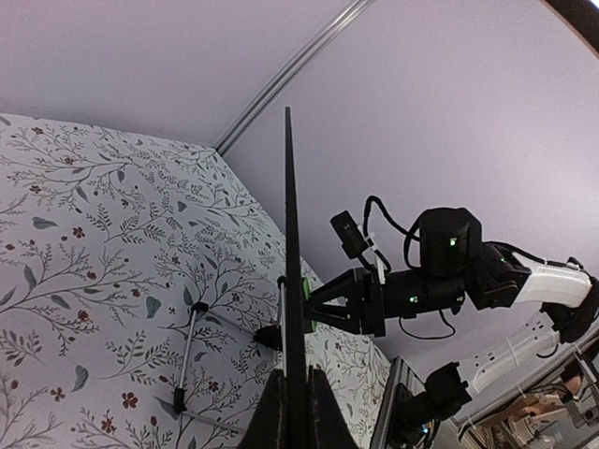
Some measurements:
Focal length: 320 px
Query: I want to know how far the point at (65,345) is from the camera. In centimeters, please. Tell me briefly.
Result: From the viewpoint of this photo, the point at (65,345) is 21.9 cm away.
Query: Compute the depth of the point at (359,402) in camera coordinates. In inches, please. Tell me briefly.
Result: From the viewpoint of this photo, the point at (359,402) is 18.9 in away.
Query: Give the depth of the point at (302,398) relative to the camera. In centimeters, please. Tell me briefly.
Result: The camera is separated from the point at (302,398) by 7.7 cm.
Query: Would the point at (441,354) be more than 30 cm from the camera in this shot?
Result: Yes
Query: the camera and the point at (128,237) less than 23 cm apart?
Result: No
